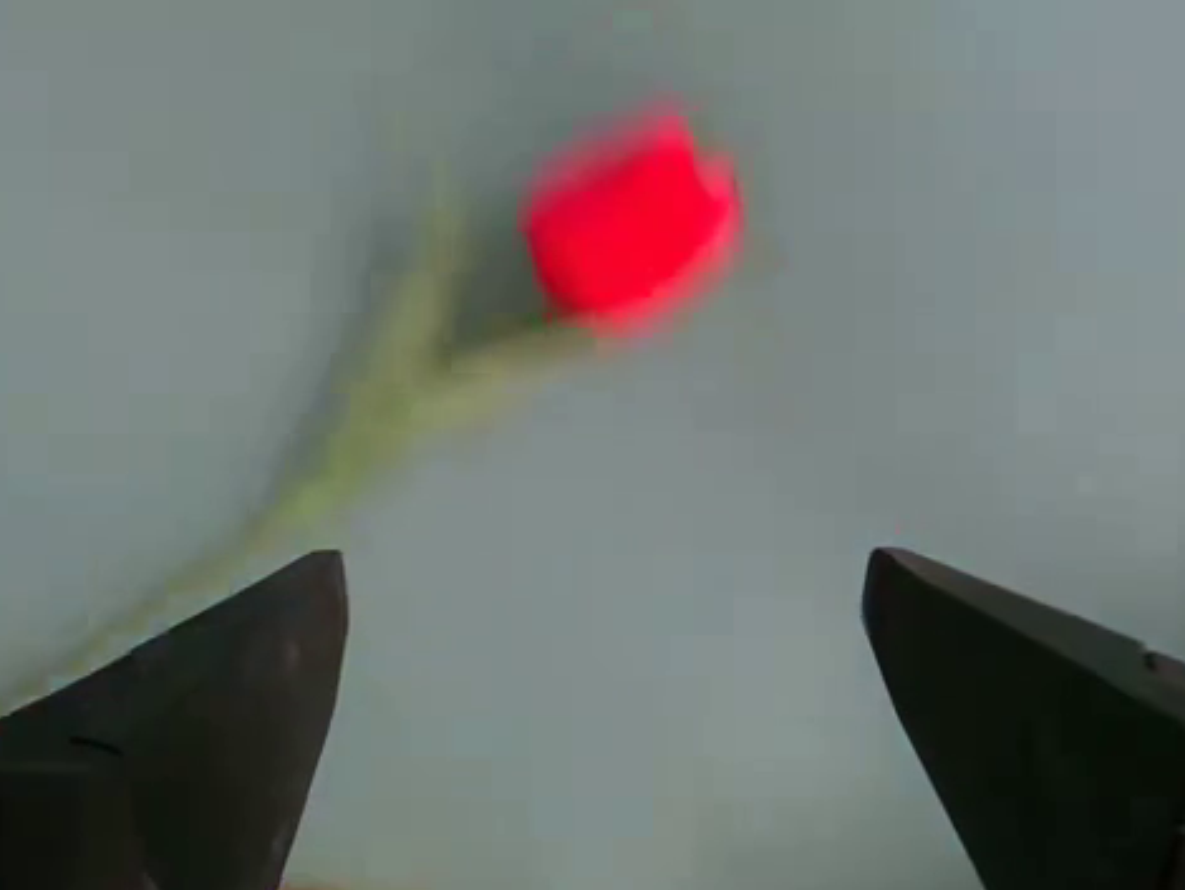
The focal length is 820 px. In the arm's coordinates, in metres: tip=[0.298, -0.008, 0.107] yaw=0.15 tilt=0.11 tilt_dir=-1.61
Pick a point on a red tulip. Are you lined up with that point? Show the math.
Red tulip: pixel (629, 218)
Spot straight below the gripper: (601, 330)
Offset right in the picture ~ 0.005 m
Offset up in the picture ~ 0.031 m
Picture right, in the arm's axes = (cos(yaw), sin(yaw)) = (cos(0.15), sin(0.15)) = (0.989, 0.149)
Picture up, in the arm's axes = (-sin(yaw), cos(yaw)) = (-0.149, 0.989)
Move = offset right * picture right + offset up * picture up = 0.005 * (0.989, 0.149) + 0.031 * (-0.149, 0.989) = (0.000, 0.031) m
New position = tip + move = (0.298, -0.008) + (0.000, 0.031) = (0.298, 0.023) m
Distance to move = sqrt(0.000**2 + 0.031**2) = 0.031 m
Lined up (within 0.02 m)? 0.031 >= 0.02, so no
